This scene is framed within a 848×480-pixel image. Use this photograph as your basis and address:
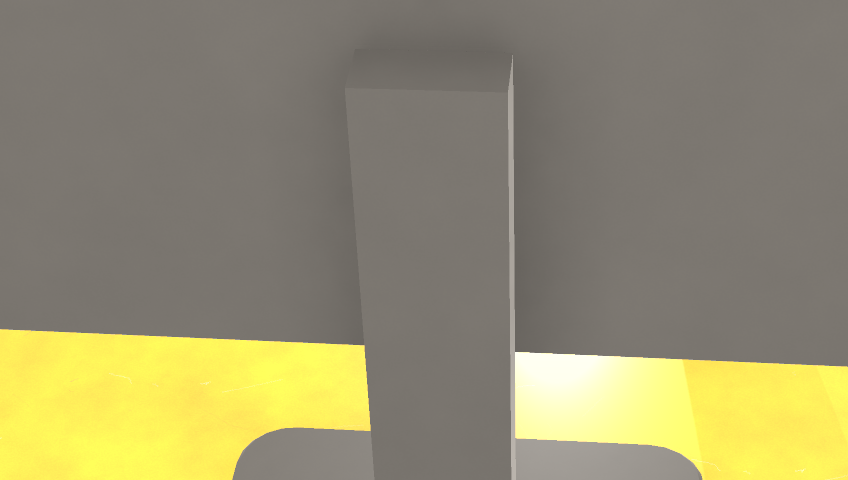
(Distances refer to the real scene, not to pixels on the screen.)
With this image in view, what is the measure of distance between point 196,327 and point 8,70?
13.1 centimetres

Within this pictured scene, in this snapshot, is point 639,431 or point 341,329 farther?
point 639,431

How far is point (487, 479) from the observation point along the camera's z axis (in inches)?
27.63

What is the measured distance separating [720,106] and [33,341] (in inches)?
17.76

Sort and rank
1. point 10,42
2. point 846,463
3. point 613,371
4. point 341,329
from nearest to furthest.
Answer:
point 10,42, point 341,329, point 846,463, point 613,371

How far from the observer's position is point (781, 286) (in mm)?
660

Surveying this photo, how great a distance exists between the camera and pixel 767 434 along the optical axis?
85.4 cm

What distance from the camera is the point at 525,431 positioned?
2.826 ft

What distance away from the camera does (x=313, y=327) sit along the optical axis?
2.289 feet

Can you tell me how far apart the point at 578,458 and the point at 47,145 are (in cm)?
30.8

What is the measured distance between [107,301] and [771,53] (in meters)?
0.278

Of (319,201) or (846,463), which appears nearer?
(319,201)

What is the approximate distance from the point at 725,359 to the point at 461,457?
110 mm

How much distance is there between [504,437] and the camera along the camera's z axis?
687 mm

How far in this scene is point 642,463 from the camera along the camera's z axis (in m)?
0.827

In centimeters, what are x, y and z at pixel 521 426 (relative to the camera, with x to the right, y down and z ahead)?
(4.8, 9.1, 86.4)

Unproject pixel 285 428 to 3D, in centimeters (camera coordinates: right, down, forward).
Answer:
(-6.7, 9.1, 85.5)

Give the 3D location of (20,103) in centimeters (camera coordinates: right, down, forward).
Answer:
(-14.8, -5.0, 64.6)

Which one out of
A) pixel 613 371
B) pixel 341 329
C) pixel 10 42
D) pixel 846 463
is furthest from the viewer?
pixel 613 371

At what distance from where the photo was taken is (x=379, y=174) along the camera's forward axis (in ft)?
2.019

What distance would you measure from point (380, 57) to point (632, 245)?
12.2cm

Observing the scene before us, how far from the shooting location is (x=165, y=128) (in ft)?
2.120
